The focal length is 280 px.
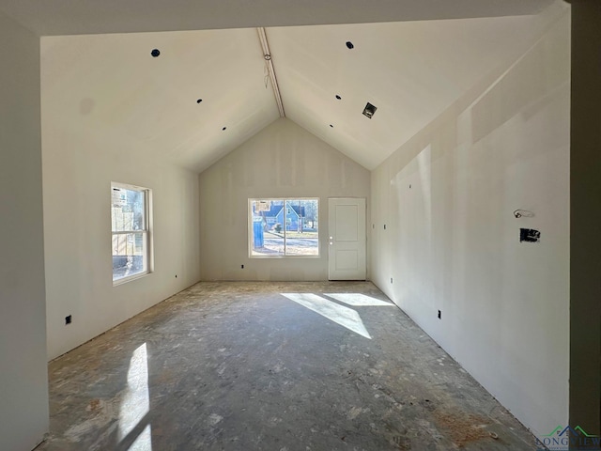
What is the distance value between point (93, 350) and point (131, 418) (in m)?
1.55

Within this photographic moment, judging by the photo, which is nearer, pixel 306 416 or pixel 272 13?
pixel 272 13

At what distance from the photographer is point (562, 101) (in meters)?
1.60

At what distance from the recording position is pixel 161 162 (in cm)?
518

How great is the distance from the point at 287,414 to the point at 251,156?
19.1ft

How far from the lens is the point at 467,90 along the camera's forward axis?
2.55 meters

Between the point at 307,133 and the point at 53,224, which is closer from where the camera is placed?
the point at 53,224

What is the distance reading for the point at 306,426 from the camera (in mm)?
1957

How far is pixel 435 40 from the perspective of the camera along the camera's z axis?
2299 mm

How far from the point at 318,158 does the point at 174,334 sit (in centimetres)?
488

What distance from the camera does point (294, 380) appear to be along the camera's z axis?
254cm

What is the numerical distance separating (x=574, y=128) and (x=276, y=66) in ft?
13.2

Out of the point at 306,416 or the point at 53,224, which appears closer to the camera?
the point at 306,416

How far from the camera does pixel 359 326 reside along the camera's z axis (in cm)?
386

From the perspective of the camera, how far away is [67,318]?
3.11 m

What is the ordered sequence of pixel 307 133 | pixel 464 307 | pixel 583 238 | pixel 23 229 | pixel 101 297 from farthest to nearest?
pixel 307 133
pixel 101 297
pixel 464 307
pixel 23 229
pixel 583 238

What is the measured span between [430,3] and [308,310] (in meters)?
4.07

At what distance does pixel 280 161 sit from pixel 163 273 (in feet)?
11.9

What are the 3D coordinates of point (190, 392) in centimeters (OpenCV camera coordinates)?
(-93, 141, 235)

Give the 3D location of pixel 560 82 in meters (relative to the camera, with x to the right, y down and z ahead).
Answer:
(1.51, -0.83, 1.62)

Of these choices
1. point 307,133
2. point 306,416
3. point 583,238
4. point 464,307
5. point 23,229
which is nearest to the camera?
point 583,238

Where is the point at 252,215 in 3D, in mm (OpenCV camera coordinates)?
(-1225, -250, 7047)

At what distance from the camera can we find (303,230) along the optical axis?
278 inches
